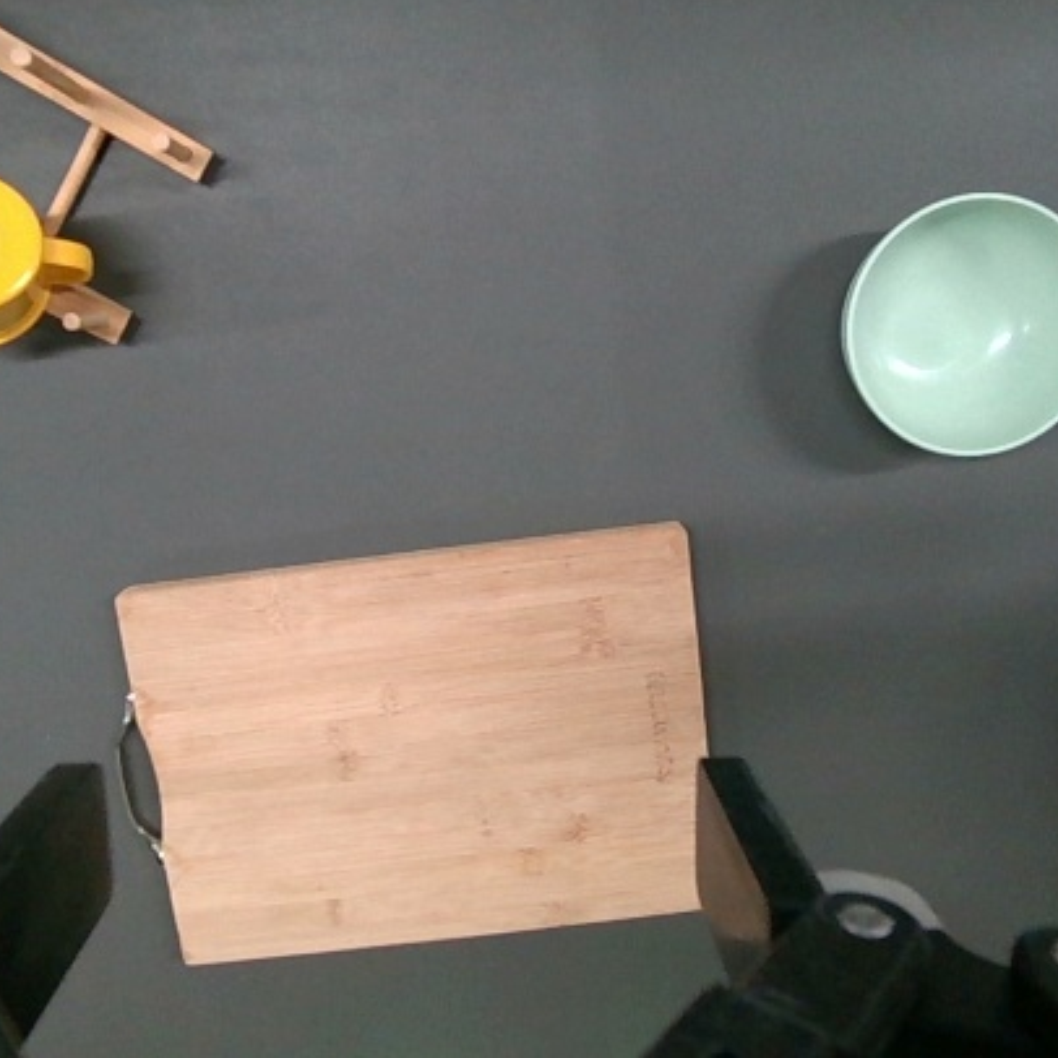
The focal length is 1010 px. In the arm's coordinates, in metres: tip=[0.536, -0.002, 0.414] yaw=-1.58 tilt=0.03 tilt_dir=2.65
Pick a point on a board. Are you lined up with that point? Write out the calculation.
Board: pixel (407, 733)
Spot straight below the gripper: (463, 465)
Error right in the picture ≈ -0.036 m
Error up in the picture ≈ -0.157 m
Picture right, in the arm's axes = (cos(yaw), sin(yaw)) = (cos(-1.58), sin(-1.58)) = (-0.009, -1.000)
Picture up, in the arm's axes = (-sin(yaw), cos(yaw)) = (1.000, -0.009)
Move = error right × picture right + error up × picture up = -0.036 × (-0.009, -1.000) + (-0.157) × (1.000, -0.009) = (-0.157, 0.037) m
Target = tip + move = (0.536, -0.002) + (-0.157, 0.037) = (0.379, 0.035) m
Distance to move = √((-0.157)² + 0.037²) = 0.161 m
Lined up (within 0.02 m)? 0.161 ≥ 0.02, so no
